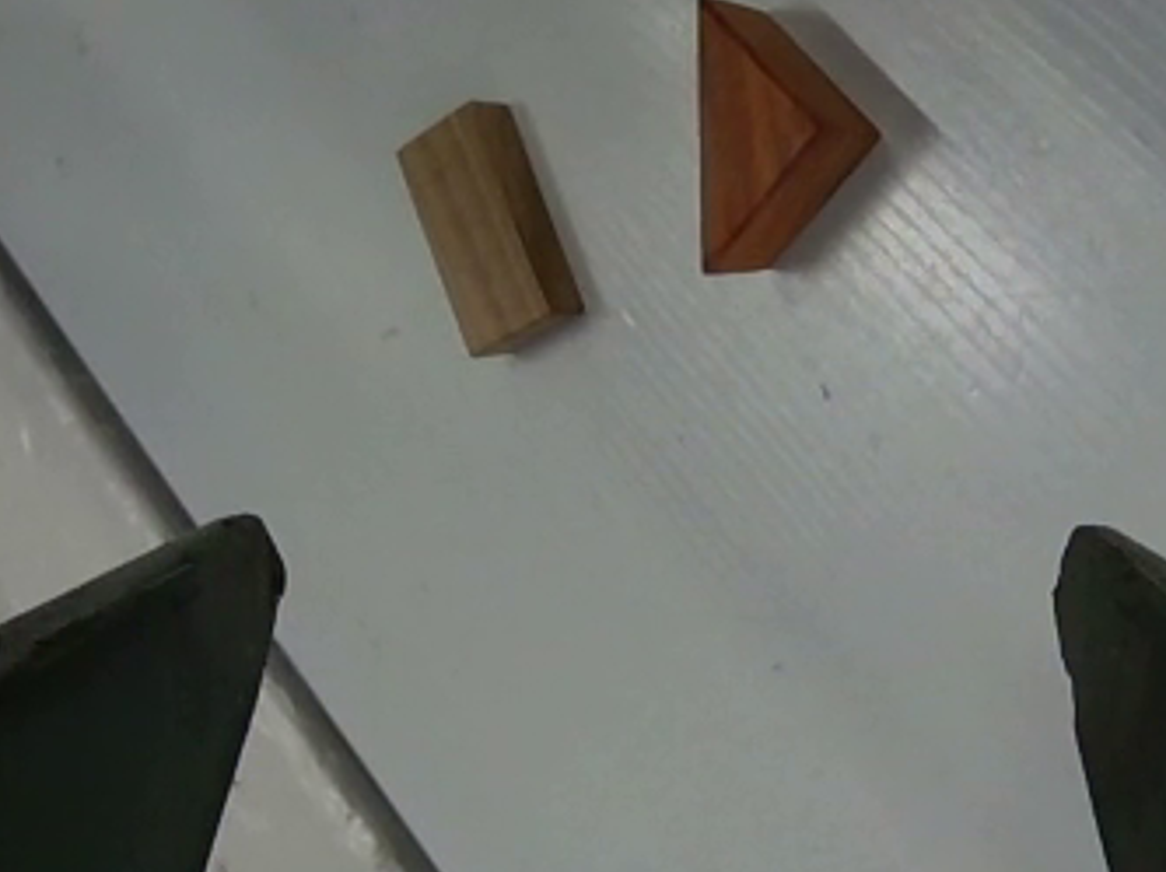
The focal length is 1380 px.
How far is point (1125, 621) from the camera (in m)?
0.125
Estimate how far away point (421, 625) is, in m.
0.396
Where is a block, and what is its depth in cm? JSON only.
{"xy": [484, 215], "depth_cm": 34.9}
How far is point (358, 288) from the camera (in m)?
0.395
